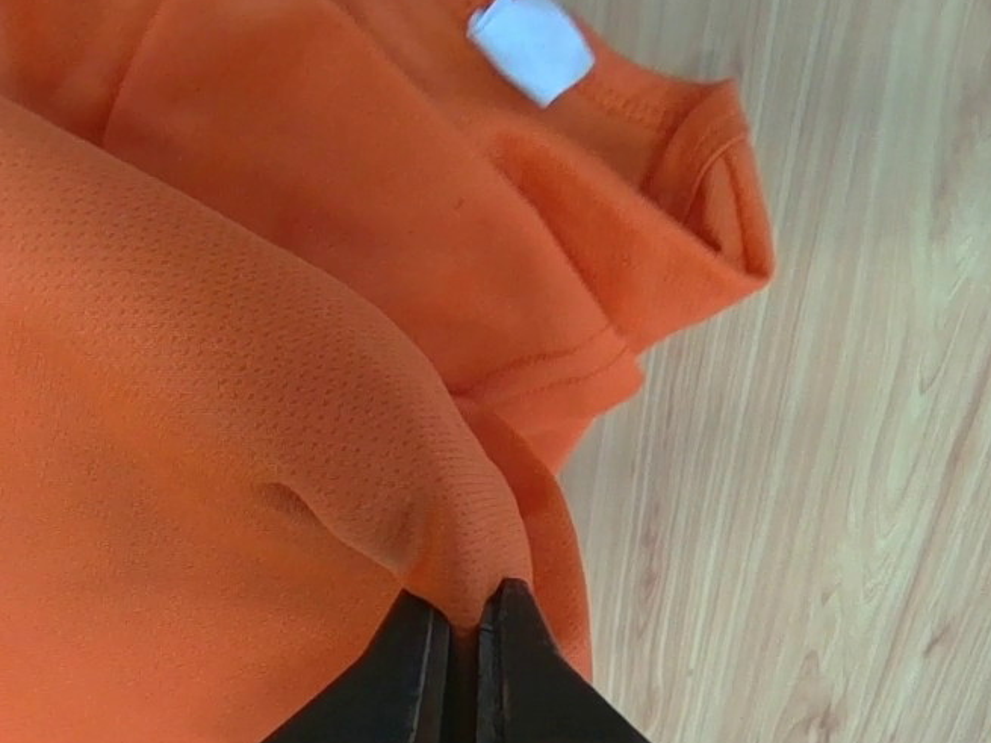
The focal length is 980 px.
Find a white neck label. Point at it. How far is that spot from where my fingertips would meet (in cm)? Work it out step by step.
Where the fingertips would meet: at (455, 596), depth ≈ 14.9 cm
White neck label: at (527, 44), depth ≈ 21.4 cm
Forward = object depth - fingertip depth = 21.4 - 14.9 = 6.5 cm
Right of the fingertips ≈ 1.6 cm
Down from the fingertips ≈ -11.4 cm
Straight-line distance = sqrt(forward^2 + right^2 + down^2) = sqrt(6.5^2 + 1.6^2 + (-11.4)^2) = 13.2 cm
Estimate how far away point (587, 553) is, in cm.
31.1
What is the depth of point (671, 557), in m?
0.330
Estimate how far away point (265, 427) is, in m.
0.142
